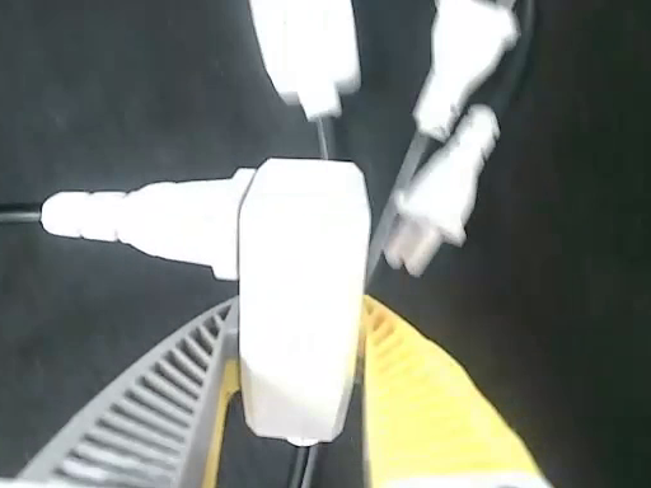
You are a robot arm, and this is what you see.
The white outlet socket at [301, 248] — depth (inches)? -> Estimated at 3.9 inches.
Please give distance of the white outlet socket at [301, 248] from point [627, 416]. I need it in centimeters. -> Somewhere around 14.0 centimeters.
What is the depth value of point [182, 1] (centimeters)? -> I'd estimate 19.4 centimeters.
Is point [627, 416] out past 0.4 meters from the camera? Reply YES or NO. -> NO
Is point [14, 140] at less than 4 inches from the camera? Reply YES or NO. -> NO
